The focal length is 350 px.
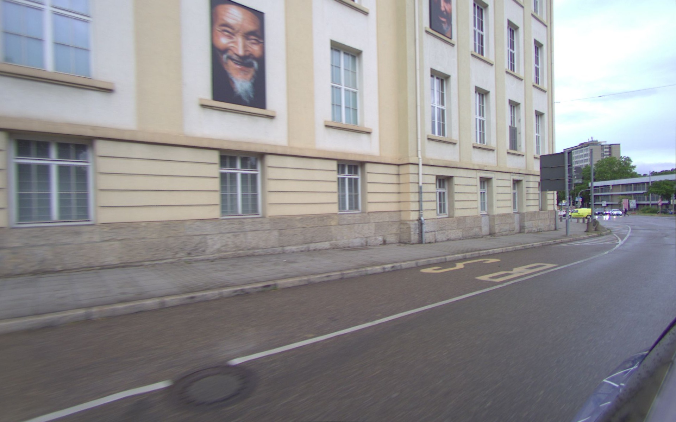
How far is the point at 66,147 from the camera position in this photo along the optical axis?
27.5ft

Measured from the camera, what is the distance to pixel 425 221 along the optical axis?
1514cm

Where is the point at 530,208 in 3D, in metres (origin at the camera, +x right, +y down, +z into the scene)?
(12.63, 0.10, 22.46)

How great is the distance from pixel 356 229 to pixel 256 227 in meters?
4.25

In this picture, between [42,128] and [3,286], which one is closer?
[3,286]

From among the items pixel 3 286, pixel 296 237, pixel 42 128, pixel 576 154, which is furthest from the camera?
pixel 576 154

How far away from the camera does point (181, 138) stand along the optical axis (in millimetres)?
9416

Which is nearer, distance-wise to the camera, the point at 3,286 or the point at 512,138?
the point at 3,286

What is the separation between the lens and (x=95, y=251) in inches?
321

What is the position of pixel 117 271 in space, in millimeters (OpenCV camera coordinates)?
(-4882, 1408, 7899)

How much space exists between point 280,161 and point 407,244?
5.92m

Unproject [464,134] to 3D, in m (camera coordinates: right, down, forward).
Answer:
(6.58, -3.50, 17.60)

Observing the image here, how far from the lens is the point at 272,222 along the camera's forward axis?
11.2 m

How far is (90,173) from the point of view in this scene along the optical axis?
8.47 metres

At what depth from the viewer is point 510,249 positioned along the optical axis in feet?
45.4

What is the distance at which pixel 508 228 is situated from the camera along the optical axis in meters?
20.4

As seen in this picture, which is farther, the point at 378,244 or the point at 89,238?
the point at 378,244

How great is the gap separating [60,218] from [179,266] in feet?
9.36

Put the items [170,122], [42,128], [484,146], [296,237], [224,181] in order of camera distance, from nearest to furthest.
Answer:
[42,128]
[170,122]
[224,181]
[296,237]
[484,146]

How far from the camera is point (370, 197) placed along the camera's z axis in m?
14.1

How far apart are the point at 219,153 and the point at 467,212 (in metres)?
12.5

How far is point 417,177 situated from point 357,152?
10.5 ft

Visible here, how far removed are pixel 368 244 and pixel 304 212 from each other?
3099mm
